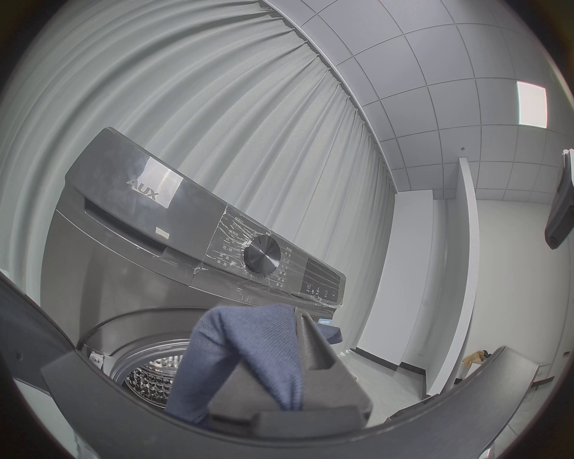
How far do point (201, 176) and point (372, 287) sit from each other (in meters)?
2.266

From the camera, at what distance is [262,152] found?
32.65 inches

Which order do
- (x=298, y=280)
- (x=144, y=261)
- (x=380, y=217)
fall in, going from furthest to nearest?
(x=380, y=217) → (x=298, y=280) → (x=144, y=261)

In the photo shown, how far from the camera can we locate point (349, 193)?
1395mm

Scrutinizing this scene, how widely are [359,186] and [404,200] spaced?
170.8 centimetres

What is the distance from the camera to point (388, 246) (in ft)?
7.490

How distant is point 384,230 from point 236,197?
2.233 m

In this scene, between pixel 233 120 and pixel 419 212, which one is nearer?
pixel 233 120

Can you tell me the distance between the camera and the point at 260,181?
2.727ft

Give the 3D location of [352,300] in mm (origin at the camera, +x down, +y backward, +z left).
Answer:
(800, -1543, -740)

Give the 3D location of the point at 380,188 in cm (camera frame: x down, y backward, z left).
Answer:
(-58.2, -202.7, -138.9)

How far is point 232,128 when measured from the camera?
27.35 inches

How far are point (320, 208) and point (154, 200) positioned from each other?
1.071 m

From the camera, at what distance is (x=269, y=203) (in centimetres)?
86.6

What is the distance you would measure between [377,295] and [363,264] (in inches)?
35.10

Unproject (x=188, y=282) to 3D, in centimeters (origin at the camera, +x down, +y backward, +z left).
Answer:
(7.1, -17.6, 12.7)

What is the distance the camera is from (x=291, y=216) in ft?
3.179

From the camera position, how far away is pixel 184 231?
0.170 meters

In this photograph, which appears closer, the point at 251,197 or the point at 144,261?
the point at 144,261

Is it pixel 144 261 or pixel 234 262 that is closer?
pixel 144 261

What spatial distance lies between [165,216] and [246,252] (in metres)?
0.117

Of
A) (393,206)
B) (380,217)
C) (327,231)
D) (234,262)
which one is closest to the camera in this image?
(234,262)

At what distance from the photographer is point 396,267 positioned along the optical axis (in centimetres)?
205.5
